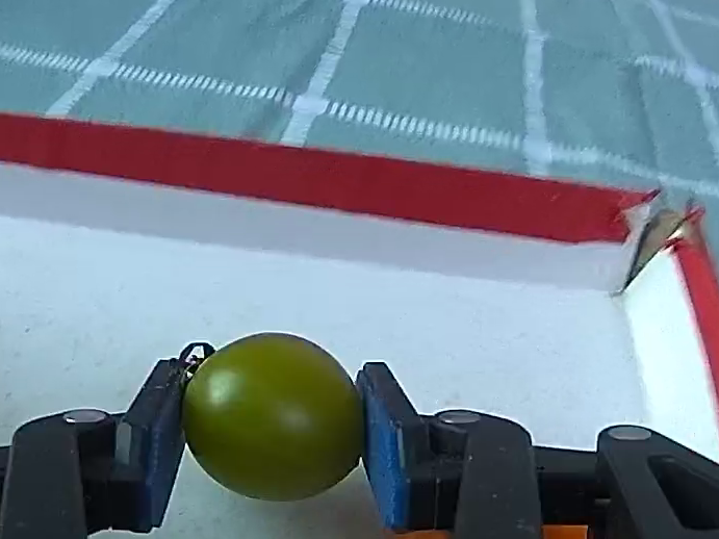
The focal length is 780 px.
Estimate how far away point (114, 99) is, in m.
0.301
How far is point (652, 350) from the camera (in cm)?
19.7
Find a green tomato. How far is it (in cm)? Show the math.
Position in the image: (270, 413)
Endpoints: (273, 333), (273, 499)
Size in the image = 499 − 333 = 166 px
Physical size ≈ 2.8 cm
Distance from the camera = focal length × physical size ÷ size in the image = 780 × 2.8 ÷ 166 = 13.2 cm
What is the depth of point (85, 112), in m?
0.292
